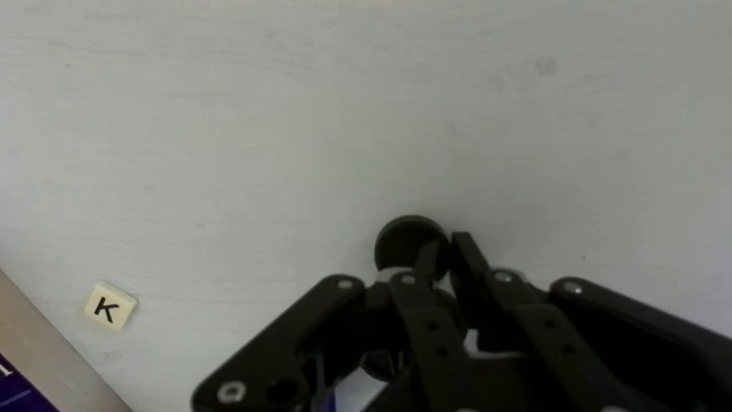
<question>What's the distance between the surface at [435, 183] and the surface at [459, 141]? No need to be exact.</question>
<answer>approximately 2 centimetres</answer>
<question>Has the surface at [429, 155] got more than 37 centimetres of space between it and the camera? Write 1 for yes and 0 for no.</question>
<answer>0</answer>
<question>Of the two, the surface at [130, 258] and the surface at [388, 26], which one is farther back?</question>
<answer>the surface at [130, 258]</answer>
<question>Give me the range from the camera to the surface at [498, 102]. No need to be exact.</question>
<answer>approximately 15 centimetres</answer>
